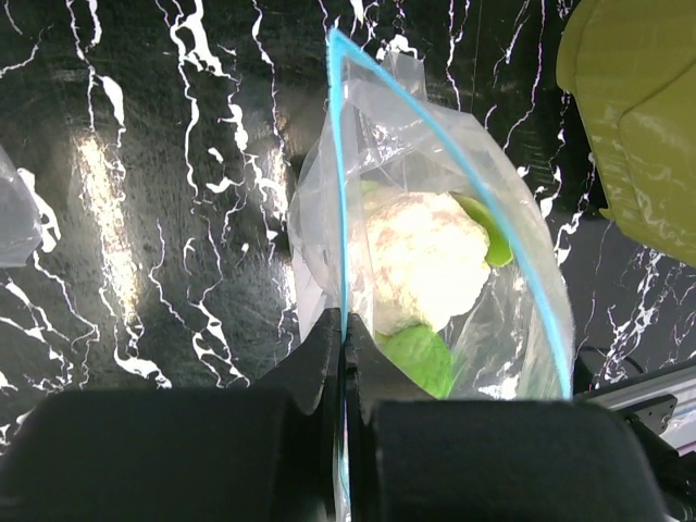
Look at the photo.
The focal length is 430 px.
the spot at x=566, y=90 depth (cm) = 33
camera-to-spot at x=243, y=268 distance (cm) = 31
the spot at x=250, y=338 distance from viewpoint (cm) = 34
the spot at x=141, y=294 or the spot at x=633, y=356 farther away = spot at x=633, y=356
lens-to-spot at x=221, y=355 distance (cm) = 34
